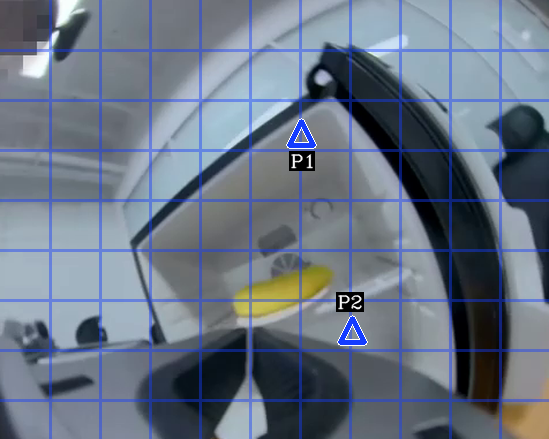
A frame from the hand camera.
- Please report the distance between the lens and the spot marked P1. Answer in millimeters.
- Approx. 187 mm.
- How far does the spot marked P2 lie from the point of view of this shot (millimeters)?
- Approx. 295 mm.
